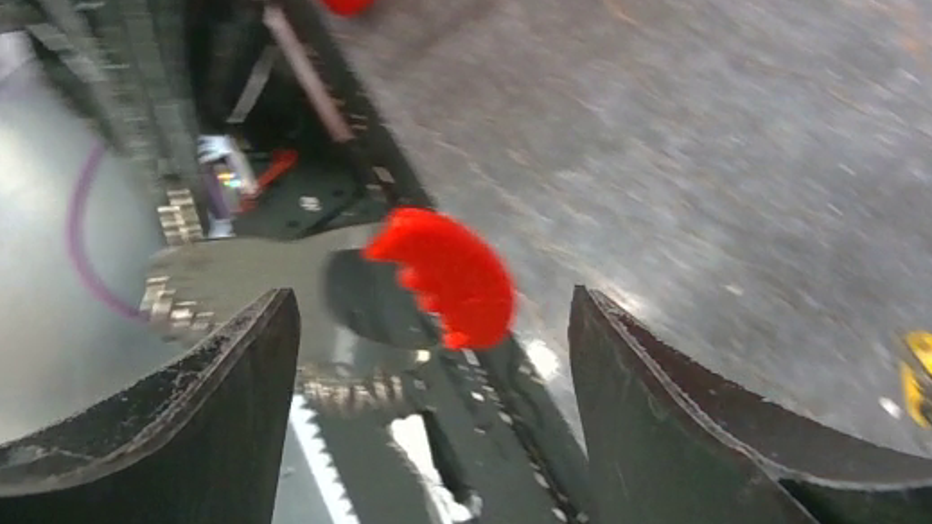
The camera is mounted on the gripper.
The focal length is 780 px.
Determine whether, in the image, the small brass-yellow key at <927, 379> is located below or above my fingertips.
below

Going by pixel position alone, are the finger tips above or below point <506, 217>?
below

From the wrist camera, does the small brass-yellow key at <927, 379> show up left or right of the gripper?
right

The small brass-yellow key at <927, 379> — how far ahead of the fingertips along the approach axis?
~10.4 cm

